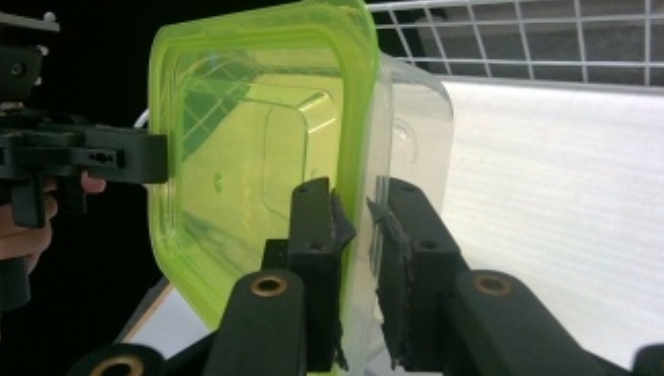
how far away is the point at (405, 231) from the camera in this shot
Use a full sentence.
The depth of the point at (405, 231) is 8.2 centimeters.
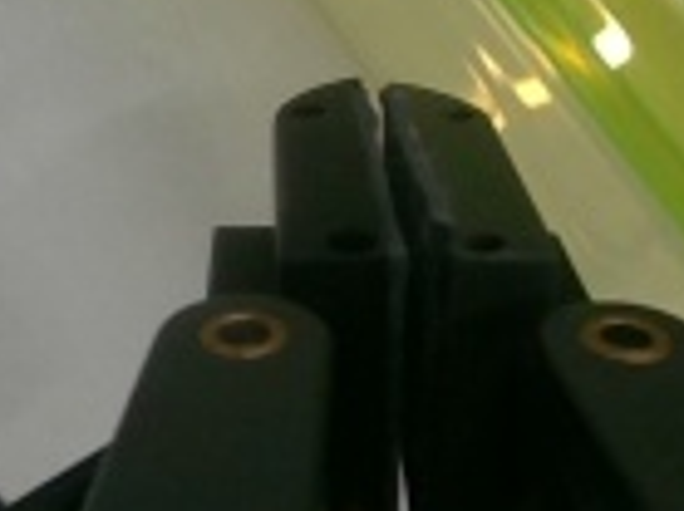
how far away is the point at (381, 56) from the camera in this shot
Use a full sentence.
The depth of the point at (381, 56) is 17.5 centimeters.
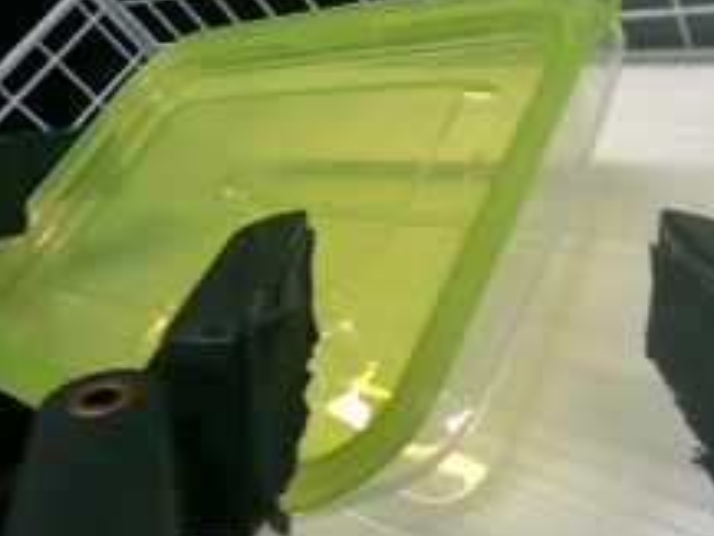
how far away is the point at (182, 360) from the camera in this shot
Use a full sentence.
The depth of the point at (182, 360) is 8.1 centimeters.
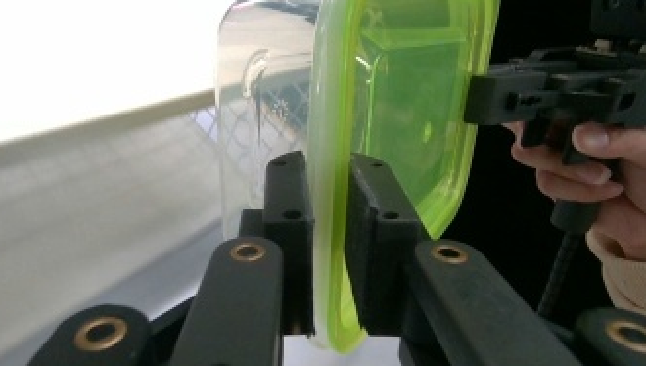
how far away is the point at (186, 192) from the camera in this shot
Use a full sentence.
The depth of the point at (186, 192) is 42.6 centimeters.
